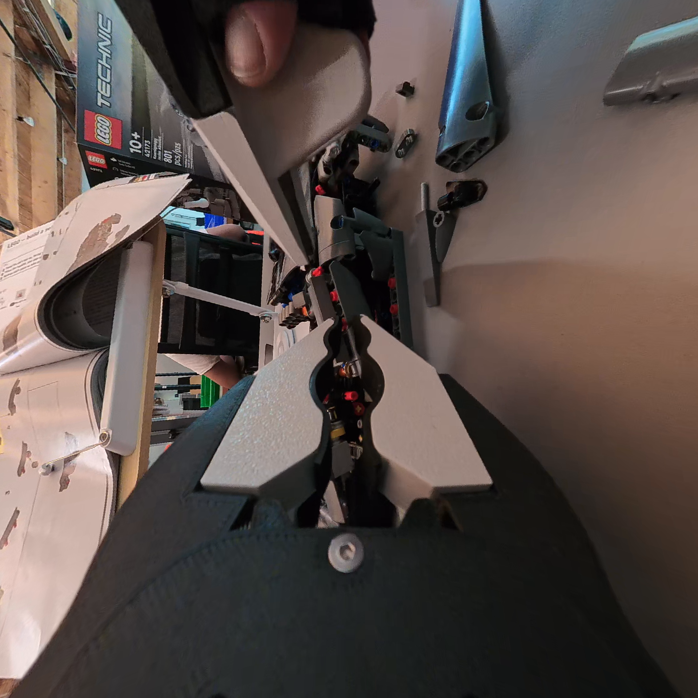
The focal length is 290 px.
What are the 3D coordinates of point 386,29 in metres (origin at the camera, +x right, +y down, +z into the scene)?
(0.026, -0.219, 0.200)

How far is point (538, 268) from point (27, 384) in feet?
1.42

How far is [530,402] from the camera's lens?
0.354ft

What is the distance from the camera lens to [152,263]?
313 mm

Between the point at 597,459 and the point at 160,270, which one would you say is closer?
the point at 597,459

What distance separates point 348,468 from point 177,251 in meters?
1.11

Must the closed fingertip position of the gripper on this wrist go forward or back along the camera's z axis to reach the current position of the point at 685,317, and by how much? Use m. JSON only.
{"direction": "back", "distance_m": 0.078}

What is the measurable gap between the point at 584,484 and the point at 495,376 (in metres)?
0.04

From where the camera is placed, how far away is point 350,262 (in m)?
0.17

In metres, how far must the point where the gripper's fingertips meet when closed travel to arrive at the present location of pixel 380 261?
0.04

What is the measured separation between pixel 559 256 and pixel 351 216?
0.12 m

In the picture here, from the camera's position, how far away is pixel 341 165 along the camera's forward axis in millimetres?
189

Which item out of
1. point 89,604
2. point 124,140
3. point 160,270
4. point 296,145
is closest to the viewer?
point 89,604

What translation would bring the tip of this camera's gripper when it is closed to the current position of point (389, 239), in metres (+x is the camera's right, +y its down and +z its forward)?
(0.023, -0.048, 0.018)

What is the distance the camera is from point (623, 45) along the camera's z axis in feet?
0.28

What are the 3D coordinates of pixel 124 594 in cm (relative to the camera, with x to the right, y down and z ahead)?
(-3.6, 4.0, 4.7)

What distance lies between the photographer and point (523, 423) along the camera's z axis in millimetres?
110

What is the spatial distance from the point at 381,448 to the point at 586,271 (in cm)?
8.6

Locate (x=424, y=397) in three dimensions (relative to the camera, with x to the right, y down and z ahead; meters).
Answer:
(0.022, 0.014, 0.086)

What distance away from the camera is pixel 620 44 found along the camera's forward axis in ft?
0.28

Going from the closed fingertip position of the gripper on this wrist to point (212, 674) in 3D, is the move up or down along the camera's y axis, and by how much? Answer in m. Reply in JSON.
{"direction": "down", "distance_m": 0.057}

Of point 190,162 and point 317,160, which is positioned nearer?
point 317,160

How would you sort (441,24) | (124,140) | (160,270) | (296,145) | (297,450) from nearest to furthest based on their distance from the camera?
1. (297,450)
2. (296,145)
3. (441,24)
4. (160,270)
5. (124,140)

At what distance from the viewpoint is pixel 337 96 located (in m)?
0.10

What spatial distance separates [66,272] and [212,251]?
2.646ft

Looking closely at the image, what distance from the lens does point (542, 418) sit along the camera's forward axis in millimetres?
104

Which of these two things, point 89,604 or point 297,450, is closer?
point 89,604
